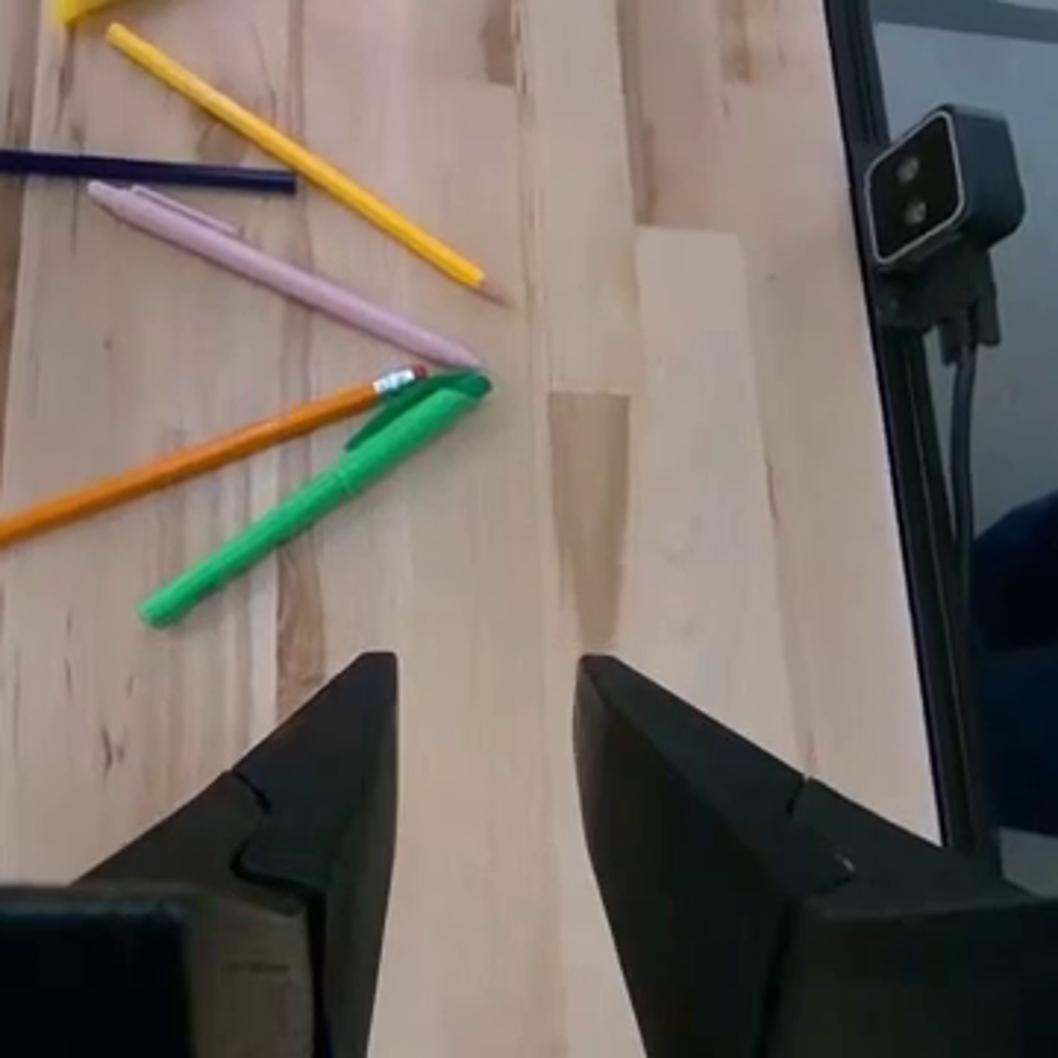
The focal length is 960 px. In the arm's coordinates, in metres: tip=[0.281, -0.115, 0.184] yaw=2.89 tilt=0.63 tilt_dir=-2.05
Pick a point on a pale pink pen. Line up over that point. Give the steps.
Pale pink pen: at (145, 207)
Going straight down, the gripper lands at: (346, 765)
Offset right in the picture ≈ -0.074 m
Offset up in the picture ≈ 0.187 m
Picture right, in the arm's axes = (cos(yaw), sin(yaw)) = (cos(2.89), sin(2.89)) = (-0.969, 0.249)
Picture up, in the arm's axes = (-sin(yaw), cos(yaw)) = (-0.249, -0.969)
Move = offset right × picture right + offset up × picture up = -0.074 × (-0.969, 0.249) + 0.187 × (-0.249, -0.969) = (0.025, -0.200) m
Target = tip + move = (0.281, -0.115) + (0.025, -0.200) = (0.306, -0.315) m
Length of the move = √(0.025² + (-0.200)²) = 0.202 m
Lined up to begin with (within 0.02 m)? 0.202 ≥ 0.02, so no
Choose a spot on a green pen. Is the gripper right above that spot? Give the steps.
Green pen: at (424, 407)
Going straight down, the gripper lands at: (346, 765)
Offset right in the picture ≈ 0.023 m
Offset up in the picture ≈ 0.118 m
Picture right, in the arm's axes = (cos(yaw), sin(yaw)) = (cos(2.89), sin(2.89)) = (-0.969, 0.249)
Picture up, in the arm's axes = (-sin(yaw), cos(yaw)) = (-0.249, -0.969)
Move = offset right × picture right + offset up × picture up = 0.023 × (-0.969, 0.249) + 0.118 × (-0.249, -0.969) = (-0.052, -0.109) m
Target = tip + move = (0.281, -0.115) + (-0.052, -0.109) = (0.229, -0.224) m
Length of the move = √((-0.052)² + (-0.109)²) = 0.121 m
Lined up (within 0.02 m)? 0.121 ≥ 0.02, so no
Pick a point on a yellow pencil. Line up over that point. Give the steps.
Yellow pencil: at (189, 86)
Going straight down, the gripper lands at: (346, 765)
Offset right in the picture ≈ -0.062 m
Offset up in the picture ≈ 0.238 m
Picture right, in the arm's axes = (cos(yaw), sin(yaw)) = (cos(2.89), sin(2.89)) = (-0.969, 0.249)
Picture up, in the arm's axes = (-sin(yaw), cos(yaw)) = (-0.249, -0.969)
Move = offset right × picture right + offset up × picture up = -0.062 × (-0.969, 0.249) + 0.238 × (-0.249, -0.969) = (0.001, -0.246) m
Target = tip + move = (0.281, -0.115) + (0.001, -0.246) = (0.282, -0.361) m
Length of the move = √(0.001² + (-0.246)²) = 0.246 m
Lined up to begin with (within 0.02 m)? 0.246 ≥ 0.02, so no
